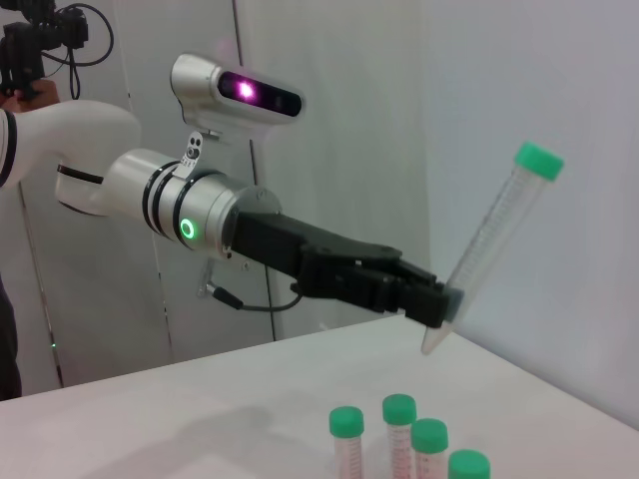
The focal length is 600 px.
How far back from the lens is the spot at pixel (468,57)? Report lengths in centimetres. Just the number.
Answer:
71.9
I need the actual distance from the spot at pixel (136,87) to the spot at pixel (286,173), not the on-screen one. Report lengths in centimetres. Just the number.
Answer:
60.9
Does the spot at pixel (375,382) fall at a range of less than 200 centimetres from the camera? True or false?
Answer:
true
